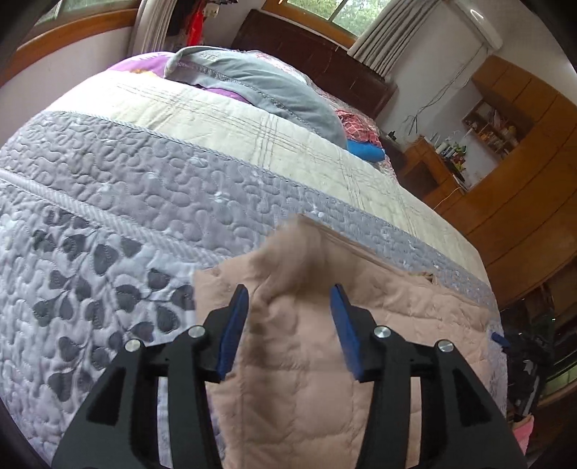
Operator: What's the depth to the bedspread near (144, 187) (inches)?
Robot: Approx. 7.7in.
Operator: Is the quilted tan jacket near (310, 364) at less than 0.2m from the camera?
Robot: Yes.
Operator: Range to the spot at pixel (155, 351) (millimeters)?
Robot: Approx. 64mm.
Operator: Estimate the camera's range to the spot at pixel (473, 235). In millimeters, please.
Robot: Approx. 1492mm.
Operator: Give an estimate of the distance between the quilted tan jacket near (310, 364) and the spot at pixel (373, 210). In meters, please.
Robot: Approx. 0.315m.
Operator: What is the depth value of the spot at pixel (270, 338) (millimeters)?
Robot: Approx. 135mm.
